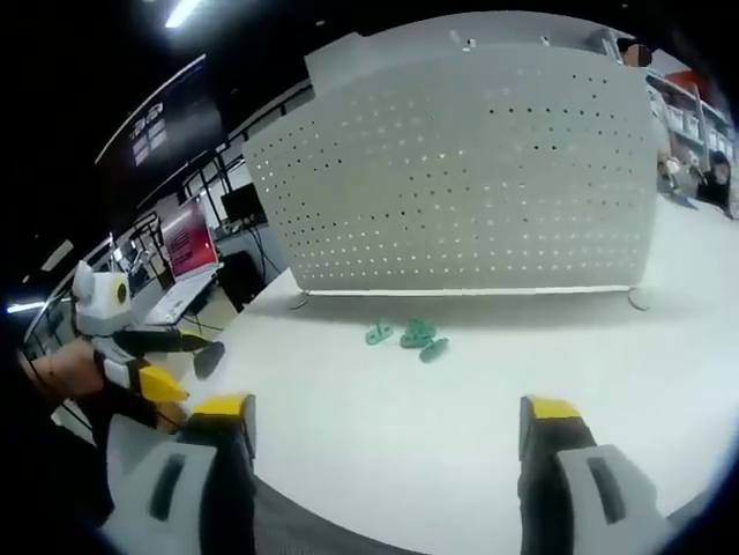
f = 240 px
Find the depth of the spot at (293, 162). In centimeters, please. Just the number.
36.7

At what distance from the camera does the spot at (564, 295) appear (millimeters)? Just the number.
324

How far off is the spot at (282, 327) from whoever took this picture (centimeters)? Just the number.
47.0

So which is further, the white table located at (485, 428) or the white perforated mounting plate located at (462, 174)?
white perforated mounting plate

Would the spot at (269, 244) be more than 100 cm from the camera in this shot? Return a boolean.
True

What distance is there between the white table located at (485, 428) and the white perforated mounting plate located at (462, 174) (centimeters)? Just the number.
31.1

